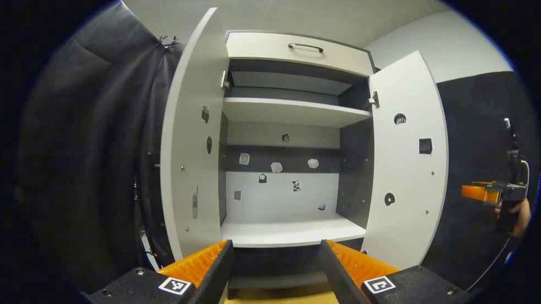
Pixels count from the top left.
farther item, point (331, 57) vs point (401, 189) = Point (331, 57).
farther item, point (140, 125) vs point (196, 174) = Point (140, 125).
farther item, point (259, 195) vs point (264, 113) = Point (259, 195).
